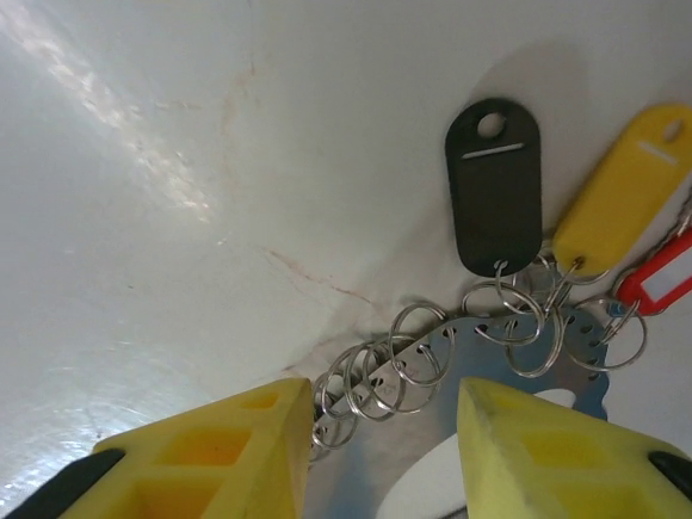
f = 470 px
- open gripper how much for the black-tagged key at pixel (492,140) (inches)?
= 0.9
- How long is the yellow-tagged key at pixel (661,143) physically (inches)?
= 1.9
